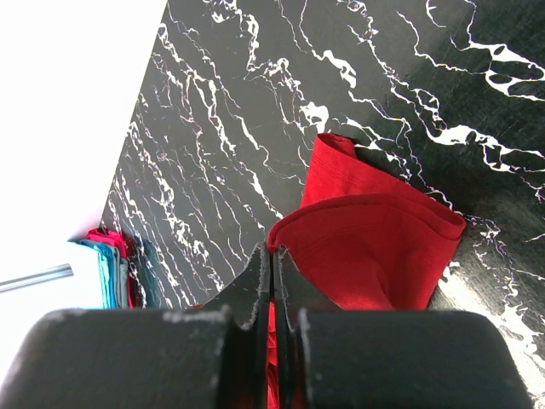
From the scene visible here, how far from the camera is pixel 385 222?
0.817ft

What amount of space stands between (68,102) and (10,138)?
4.61 inches

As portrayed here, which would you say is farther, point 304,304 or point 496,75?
point 496,75

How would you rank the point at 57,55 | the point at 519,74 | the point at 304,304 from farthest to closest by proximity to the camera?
the point at 57,55
the point at 519,74
the point at 304,304

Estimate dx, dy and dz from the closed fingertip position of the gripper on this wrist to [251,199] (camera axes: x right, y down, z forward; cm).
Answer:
(-3.1, -3.1, 29.7)

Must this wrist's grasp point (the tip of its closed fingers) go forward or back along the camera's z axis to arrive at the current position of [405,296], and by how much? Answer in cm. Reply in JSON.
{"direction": "forward", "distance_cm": 13.9}

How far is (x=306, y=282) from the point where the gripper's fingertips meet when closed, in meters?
0.052

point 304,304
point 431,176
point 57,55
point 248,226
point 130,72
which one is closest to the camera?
point 304,304

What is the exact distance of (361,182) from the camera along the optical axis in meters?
0.313

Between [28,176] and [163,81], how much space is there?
0.350 meters

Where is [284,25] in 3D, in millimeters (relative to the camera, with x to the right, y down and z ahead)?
(10, -202, 367)

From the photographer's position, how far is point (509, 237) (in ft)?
0.806

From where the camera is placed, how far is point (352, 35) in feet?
1.023

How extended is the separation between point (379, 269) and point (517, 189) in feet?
0.374

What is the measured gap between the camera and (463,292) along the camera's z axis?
274mm

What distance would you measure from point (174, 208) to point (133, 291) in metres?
0.324

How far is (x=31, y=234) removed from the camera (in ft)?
2.593

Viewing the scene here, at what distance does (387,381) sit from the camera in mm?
30

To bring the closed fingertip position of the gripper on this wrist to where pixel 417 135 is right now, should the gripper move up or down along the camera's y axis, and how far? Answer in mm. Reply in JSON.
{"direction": "up", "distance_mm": 82}

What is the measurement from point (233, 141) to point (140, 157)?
0.980 ft

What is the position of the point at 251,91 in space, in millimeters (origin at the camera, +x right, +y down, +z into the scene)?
(-30, -146, 418)

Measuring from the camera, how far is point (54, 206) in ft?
2.494

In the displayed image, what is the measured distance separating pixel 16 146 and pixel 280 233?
0.647 meters

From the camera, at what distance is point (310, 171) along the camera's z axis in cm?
35.4

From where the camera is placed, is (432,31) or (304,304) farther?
(432,31)

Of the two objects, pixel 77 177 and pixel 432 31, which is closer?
pixel 432 31

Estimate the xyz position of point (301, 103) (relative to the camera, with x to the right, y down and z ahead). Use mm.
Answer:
(28, -115, 365)
